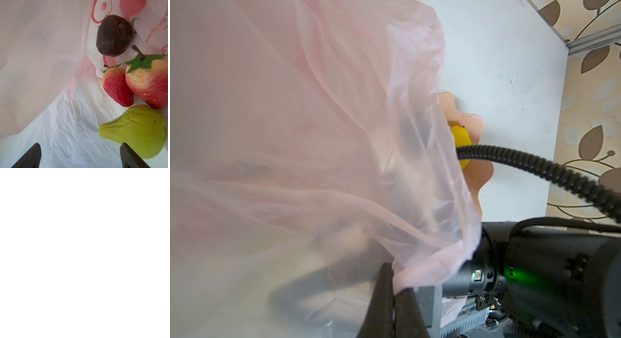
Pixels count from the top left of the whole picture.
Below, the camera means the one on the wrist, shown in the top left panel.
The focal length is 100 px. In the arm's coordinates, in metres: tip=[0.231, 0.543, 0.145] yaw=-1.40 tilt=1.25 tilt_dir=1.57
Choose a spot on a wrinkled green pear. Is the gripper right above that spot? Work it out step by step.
Wrinkled green pear: at (137, 130)
Spot straight below the gripper: (140, 130)
Gap right in the picture ≈ -0.002 m
Gap up in the picture ≈ -0.002 m
Picture right, in the arm's axes = (cos(yaw), sin(yaw)) = (cos(-1.40), sin(-1.40)) = (0.170, -0.985)
Picture up, in the arm's axes = (-sin(yaw), cos(yaw)) = (0.985, 0.170)
Move = gap right * picture right + gap up * picture up = -0.002 * (0.170, -0.985) + (-0.002) * (0.985, 0.170) = (-0.002, 0.002) m
Goal = tip + move = (0.231, 0.543) + (-0.002, 0.002) = (0.229, 0.545) m
Length of the move = sqrt((-0.002)^2 + 0.002^2) = 0.003 m
Lined up (within 0.02 m)? 0.003 < 0.02, so yes
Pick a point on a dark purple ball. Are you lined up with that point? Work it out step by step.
Dark purple ball: at (114, 35)
Spot straight below the gripper: (140, 130)
Gap right in the picture ≈ -0.083 m
Gap up in the picture ≈ 0.106 m
Picture right, in the arm's axes = (cos(yaw), sin(yaw)) = (cos(-1.40), sin(-1.40)) = (0.170, -0.985)
Picture up, in the arm's axes = (-sin(yaw), cos(yaw)) = (0.985, 0.170)
Move = gap right * picture right + gap up * picture up = -0.083 * (0.170, -0.985) + 0.106 * (0.985, 0.170) = (0.090, 0.100) m
Goal = tip + move = (0.231, 0.543) + (0.090, 0.100) = (0.321, 0.643) m
Length of the move = sqrt(0.090^2 + 0.100^2) = 0.135 m
Lined up (within 0.02 m)? 0.135 >= 0.02, so no
